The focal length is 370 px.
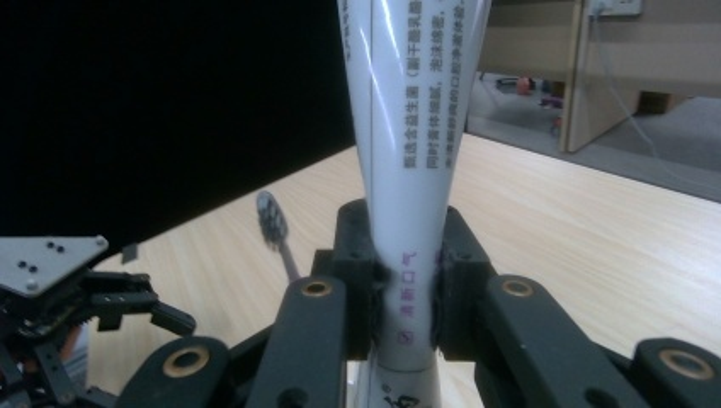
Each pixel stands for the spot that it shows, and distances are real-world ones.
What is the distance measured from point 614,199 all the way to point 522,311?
444 mm

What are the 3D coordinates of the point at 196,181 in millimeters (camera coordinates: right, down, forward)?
(-294, -41, 662)

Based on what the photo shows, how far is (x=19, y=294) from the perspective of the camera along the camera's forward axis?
9.10 inches

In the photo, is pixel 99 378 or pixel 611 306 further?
pixel 99 378

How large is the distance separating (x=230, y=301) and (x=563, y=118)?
1.753m

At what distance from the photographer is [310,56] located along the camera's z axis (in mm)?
720

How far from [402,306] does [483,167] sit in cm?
48.6

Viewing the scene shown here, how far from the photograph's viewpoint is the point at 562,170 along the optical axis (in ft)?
1.599

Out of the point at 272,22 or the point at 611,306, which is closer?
the point at 611,306

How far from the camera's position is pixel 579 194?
43.7 cm

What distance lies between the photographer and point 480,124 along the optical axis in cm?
222.7

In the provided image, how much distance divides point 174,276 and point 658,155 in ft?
6.501

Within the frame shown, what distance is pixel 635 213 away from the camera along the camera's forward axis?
39.3cm

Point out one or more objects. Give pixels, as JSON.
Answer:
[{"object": "tube", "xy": [408, 162]}]

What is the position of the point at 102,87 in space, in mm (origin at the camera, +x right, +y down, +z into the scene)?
(-384, -174, 548)

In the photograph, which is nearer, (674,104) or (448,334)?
(448,334)

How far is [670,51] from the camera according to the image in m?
1.295

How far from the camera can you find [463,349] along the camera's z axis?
78 millimetres
